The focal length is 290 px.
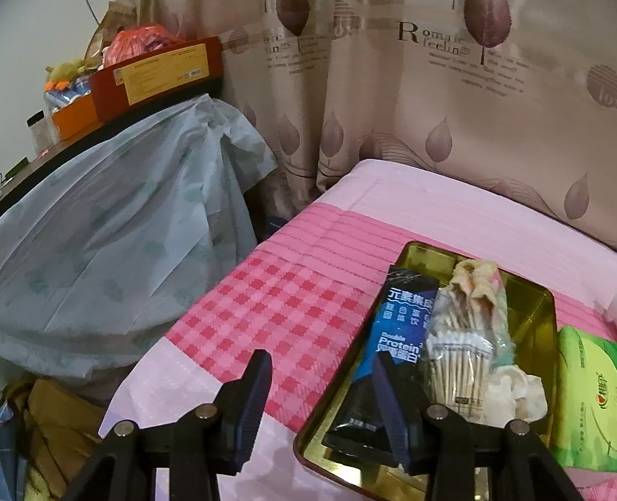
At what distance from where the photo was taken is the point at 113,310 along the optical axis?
55.2 centimetres

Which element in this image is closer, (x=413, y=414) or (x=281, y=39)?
(x=413, y=414)

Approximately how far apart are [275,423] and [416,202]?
375 millimetres

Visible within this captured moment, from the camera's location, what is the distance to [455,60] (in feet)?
1.171

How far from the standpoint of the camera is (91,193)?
0.468 m

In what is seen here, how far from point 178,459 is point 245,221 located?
837mm

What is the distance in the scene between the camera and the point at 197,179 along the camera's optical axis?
0.657 m

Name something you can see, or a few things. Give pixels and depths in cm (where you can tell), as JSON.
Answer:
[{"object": "pale blue plastic cover", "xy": [108, 248], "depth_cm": 54.3}, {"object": "pink-green spotted sock", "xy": [479, 280], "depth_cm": 19.2}, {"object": "dark blue protein sachet", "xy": [386, 341], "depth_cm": 18.9}, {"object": "patterned curtain", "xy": [419, 76], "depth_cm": 41.9}, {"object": "gold metal tray", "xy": [535, 313], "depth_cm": 23.1}, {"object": "green tissue pack", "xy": [591, 392]}]

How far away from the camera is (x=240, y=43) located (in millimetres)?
569

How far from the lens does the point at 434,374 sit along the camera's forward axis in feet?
0.538

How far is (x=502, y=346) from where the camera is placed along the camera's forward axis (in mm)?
164

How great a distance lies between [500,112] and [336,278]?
15.77 inches

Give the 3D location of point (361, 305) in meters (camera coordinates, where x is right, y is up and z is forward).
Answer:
(0.055, -0.056, 0.285)

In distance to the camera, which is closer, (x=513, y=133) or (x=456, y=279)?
(x=456, y=279)

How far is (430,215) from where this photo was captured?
40.0 cm

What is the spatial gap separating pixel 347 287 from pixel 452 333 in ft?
0.476

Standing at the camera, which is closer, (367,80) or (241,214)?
(367,80)

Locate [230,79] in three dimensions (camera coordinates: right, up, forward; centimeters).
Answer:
(-21.5, 47.4, 66.1)
